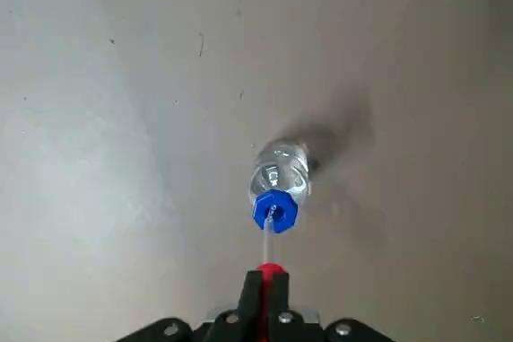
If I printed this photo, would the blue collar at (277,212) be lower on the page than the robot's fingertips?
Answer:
No
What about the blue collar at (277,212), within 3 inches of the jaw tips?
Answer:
No
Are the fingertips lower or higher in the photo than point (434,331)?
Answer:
Higher
